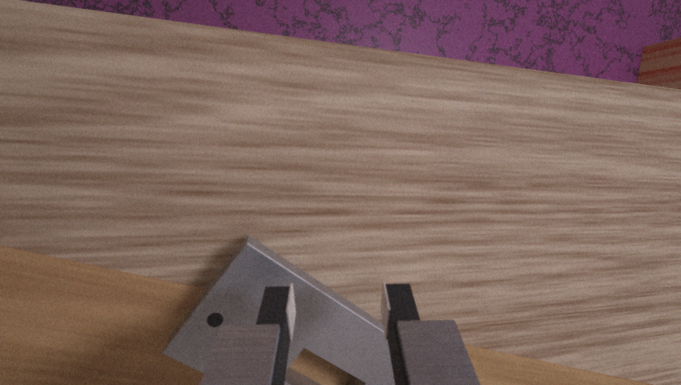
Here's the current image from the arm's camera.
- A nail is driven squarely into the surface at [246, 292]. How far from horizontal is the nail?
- 90°.
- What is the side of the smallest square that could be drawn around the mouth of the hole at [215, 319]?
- 0.7 centimetres.
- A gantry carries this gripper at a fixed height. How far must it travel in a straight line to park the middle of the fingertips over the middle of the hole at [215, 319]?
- 5.6 centimetres.
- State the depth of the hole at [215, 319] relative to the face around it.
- 0.9 centimetres.
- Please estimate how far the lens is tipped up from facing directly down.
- 17°.
